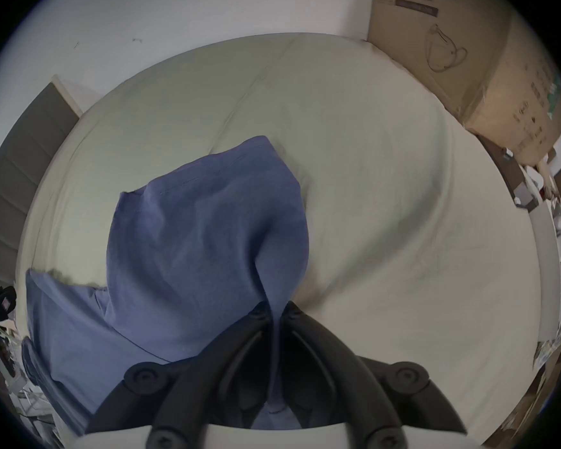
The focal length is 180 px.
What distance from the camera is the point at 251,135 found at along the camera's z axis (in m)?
0.158

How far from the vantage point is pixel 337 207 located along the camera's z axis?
12.4 centimetres

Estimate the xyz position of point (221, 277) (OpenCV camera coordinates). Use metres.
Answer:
(-0.047, 0.043, 0.138)

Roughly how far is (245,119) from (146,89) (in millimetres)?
374

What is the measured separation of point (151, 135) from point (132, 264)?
163 millimetres

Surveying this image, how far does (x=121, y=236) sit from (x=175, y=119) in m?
0.161

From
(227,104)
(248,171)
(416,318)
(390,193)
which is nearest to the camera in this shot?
(416,318)

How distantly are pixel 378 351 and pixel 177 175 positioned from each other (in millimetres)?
214

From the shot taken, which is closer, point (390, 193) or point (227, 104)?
point (390, 193)

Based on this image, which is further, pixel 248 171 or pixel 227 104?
pixel 227 104

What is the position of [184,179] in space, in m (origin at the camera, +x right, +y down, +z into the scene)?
(-0.090, -0.043, 0.153)

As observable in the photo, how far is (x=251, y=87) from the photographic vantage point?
0.204 meters

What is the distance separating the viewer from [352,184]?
0.132m

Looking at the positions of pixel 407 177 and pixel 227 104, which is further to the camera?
pixel 227 104

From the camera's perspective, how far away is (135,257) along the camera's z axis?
0.477ft

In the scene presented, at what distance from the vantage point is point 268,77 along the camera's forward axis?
0.707ft

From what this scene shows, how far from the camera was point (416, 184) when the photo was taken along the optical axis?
0.427 ft

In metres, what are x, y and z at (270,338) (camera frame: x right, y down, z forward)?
(-0.005, 0.059, 0.082)

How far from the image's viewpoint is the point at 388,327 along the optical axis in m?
0.091

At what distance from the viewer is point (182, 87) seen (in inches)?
9.29

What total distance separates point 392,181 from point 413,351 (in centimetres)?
13.1

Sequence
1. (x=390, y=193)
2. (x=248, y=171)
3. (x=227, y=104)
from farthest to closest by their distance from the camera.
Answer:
1. (x=227, y=104)
2. (x=248, y=171)
3. (x=390, y=193)

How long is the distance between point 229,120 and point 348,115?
0.423 ft
